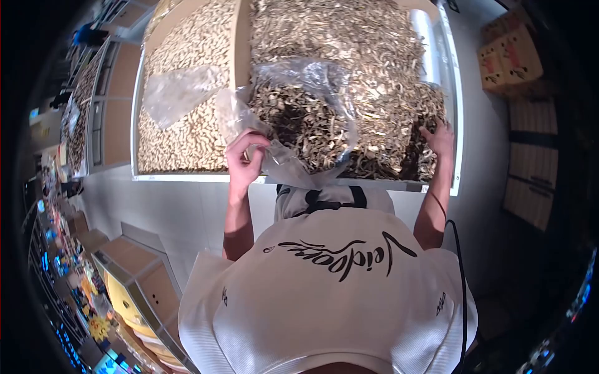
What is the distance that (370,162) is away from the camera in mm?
617

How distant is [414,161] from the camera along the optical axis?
22.83 inches

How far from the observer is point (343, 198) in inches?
17.48

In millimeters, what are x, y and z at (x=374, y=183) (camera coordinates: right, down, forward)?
(195, -50, 562)

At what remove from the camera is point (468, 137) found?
4.145ft

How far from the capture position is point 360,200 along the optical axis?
0.447 metres

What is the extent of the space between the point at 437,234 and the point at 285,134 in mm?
469

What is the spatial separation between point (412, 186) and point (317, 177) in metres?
0.321

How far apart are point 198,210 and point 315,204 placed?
201.0 cm

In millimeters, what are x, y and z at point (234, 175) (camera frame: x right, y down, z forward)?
(-141, -46, 334)

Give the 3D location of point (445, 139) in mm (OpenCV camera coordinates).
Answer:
(347, -156, 384)

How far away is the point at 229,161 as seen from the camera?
31.4cm

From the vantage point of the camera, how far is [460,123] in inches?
18.60

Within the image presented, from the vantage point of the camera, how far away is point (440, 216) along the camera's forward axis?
0.376m

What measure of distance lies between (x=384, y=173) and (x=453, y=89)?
43.9cm

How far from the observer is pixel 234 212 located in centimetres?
37.8
